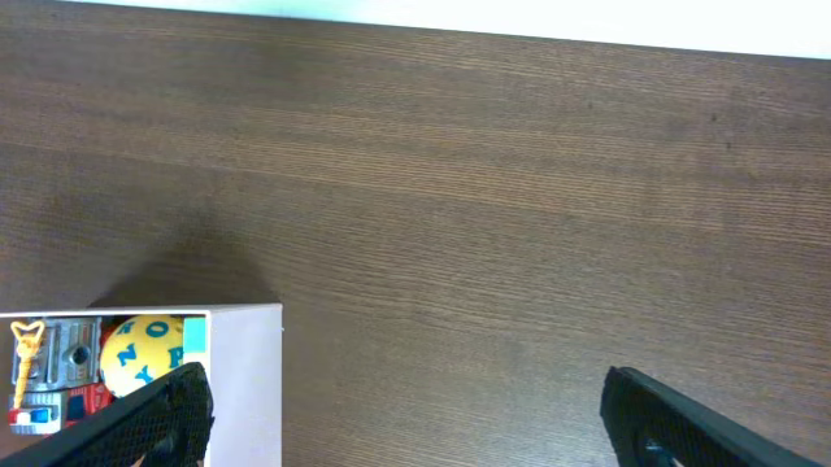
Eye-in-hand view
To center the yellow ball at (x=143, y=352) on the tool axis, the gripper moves 0.187 metres to the left and 0.125 metres down.
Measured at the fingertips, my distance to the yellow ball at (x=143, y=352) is 0.273 metres.
